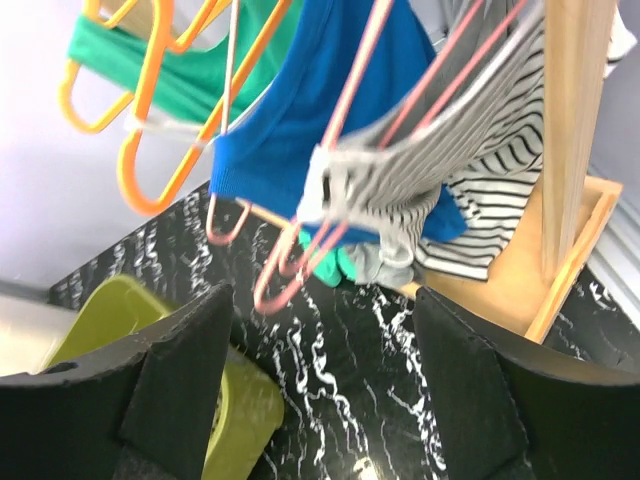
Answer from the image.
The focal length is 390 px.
<question>How far past the fingertips, in the pointing direction, is the grey garment at (412, 169)?
[A] 23.7 cm
[B] 13.9 cm
[C] 40.4 cm</question>
<answer>B</answer>
<question>Estimate the left/right move needed to align the gripper with the grey garment at (412, 169).
[A] left by 6.5 cm
[B] right by 6.5 cm</question>
<answer>B</answer>
